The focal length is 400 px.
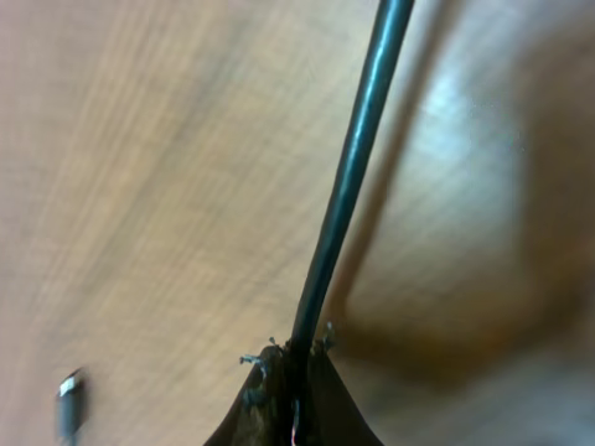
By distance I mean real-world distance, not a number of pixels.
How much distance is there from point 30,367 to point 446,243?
0.741 ft

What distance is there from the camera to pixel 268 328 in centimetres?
11.2

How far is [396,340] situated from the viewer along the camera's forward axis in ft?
0.301

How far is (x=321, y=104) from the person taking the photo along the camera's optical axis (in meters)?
0.087

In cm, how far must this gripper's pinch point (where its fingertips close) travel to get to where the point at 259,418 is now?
3.5

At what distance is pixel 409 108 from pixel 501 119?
0.017 metres

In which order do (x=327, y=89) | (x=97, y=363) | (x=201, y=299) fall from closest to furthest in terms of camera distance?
(x=327, y=89), (x=201, y=299), (x=97, y=363)

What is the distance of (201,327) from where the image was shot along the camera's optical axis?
12.8 cm

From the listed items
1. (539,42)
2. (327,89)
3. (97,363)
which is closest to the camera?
(539,42)

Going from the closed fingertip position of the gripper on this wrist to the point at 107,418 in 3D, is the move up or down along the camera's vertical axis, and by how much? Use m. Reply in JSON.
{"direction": "down", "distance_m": 0.052}

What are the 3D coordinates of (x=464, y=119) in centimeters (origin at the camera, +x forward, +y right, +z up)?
(7.3, 3.1, 1.9)

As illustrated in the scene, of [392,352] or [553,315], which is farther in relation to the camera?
[392,352]

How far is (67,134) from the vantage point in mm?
141

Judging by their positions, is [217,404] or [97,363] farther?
[97,363]

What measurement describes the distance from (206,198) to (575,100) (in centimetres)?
8.7

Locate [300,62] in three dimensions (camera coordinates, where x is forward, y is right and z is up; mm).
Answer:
(87, 1, 35)

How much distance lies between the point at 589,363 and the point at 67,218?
0.166 metres

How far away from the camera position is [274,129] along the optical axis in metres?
0.095

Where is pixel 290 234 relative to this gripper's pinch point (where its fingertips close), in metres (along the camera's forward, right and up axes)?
(0.005, -0.003, 0.031)

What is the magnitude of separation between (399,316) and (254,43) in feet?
0.231

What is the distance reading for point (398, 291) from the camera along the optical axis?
0.089 m

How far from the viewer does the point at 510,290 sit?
0.076 meters

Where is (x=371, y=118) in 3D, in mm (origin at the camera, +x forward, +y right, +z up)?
(75, 14, 20)

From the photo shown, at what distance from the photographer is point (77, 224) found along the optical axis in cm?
15.2

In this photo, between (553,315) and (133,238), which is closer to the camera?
(553,315)

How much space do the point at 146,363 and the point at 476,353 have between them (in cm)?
11.8

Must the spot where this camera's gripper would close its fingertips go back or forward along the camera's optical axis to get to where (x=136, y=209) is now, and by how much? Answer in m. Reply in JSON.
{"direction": "forward", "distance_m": 0.036}
